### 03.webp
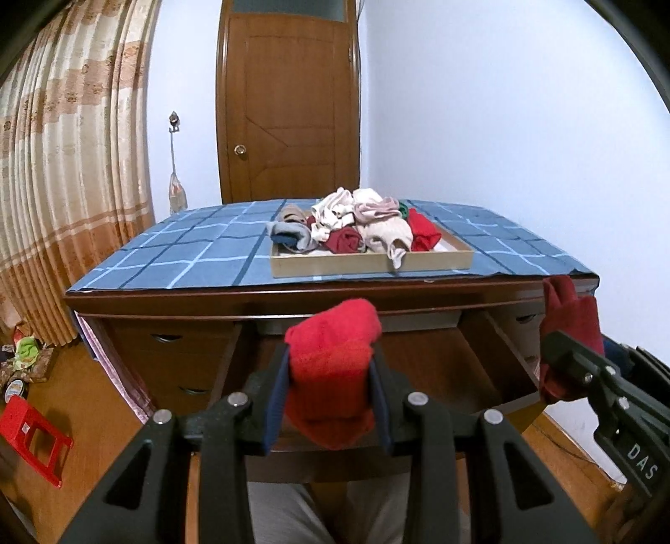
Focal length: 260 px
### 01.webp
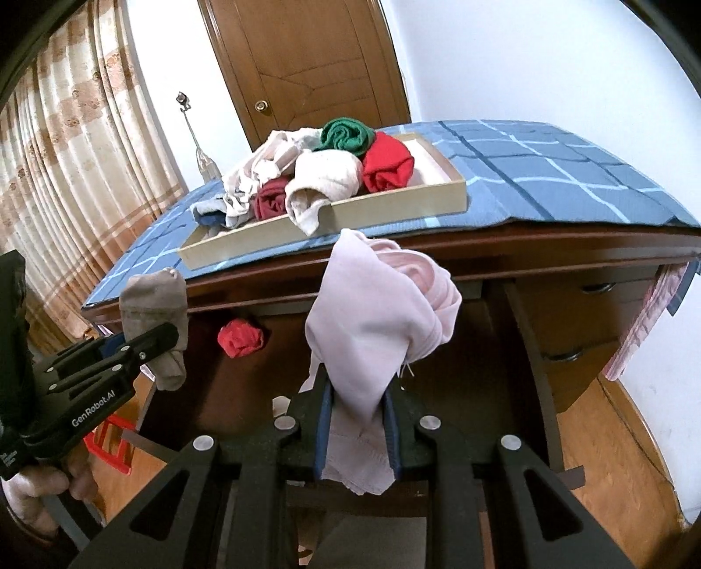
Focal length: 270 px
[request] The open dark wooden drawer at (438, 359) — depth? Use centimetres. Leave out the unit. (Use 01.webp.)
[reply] 28.9
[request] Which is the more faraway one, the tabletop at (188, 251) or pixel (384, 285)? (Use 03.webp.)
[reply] tabletop at (188, 251)
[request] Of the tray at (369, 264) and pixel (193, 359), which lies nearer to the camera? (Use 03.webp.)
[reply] tray at (369, 264)
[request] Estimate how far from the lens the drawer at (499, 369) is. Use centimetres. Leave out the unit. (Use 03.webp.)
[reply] 32.8
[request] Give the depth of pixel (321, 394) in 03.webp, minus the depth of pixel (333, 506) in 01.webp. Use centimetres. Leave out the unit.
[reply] -3.6
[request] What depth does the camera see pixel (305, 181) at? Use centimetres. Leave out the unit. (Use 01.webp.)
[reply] 21.4
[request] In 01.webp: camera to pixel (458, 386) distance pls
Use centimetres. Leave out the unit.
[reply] 26.0
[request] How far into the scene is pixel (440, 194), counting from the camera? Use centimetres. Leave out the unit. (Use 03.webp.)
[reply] 111.8
